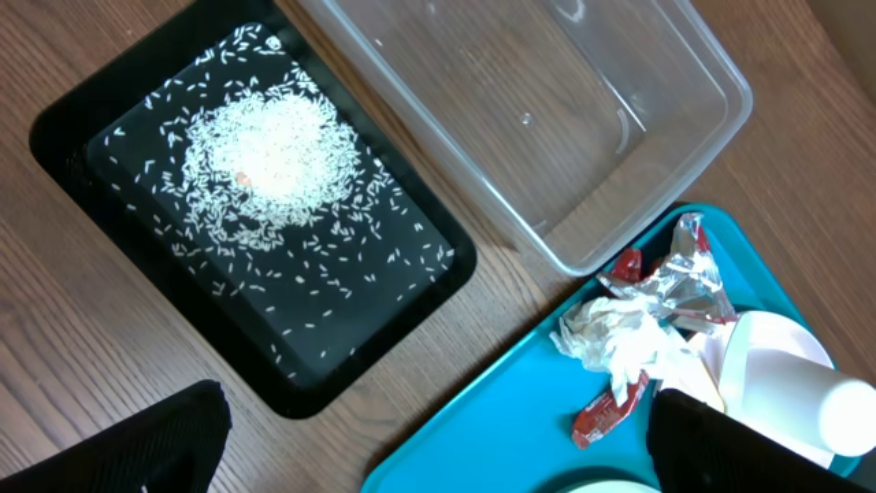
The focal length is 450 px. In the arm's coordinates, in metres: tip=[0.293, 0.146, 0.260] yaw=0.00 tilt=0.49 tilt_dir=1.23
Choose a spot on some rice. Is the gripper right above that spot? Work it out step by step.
Rice: pixel (275, 143)
Where the gripper would land: (380, 290)
Gap right in the picture ≈ -0.081 m
Gap up in the picture ≈ 0.115 m
Picture right, in the arm's axes = (cos(yaw), sin(yaw)) = (cos(0.00), sin(0.00)) = (1.000, 0.000)
Picture up, in the arm's axes = (-sin(yaw), cos(yaw)) = (0.000, 1.000)
Move = gap right · picture right + gap up · picture up = -0.081 · (1.000, 0.000) + 0.115 · (0.000, 1.000) = (-0.081, 0.115) m
New position = tip + move = (0.293, 0.146) + (-0.081, 0.115) = (0.212, 0.261) m
Length of the move = √((-0.081)² + 0.115²) = 0.141 m
Lined up (within 0.02 m)? 0.141 ≥ 0.02, so no
